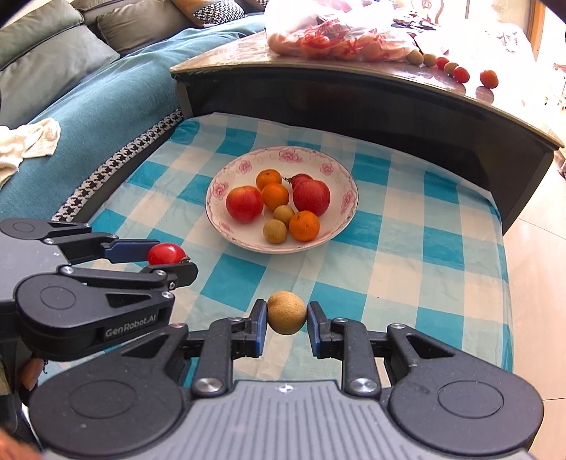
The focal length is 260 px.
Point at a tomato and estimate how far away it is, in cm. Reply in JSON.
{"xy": [165, 253], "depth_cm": 19.0}
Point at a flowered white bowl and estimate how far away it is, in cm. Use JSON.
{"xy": [340, 184], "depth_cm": 33.1}
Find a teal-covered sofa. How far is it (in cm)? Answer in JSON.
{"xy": [88, 99], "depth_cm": 31.0}
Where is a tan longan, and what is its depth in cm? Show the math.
Position in the image: (286, 312)
Endpoints: (286, 291), (286, 335)
Size in the image = 335 - 291 = 44 px
Real size: about 2.4 cm
Depth = focal length * real size / size in the image = 260 * 2.4 / 44 = 14.2 cm
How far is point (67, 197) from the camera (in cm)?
27.4
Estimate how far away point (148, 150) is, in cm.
41.4
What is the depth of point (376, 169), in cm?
37.1
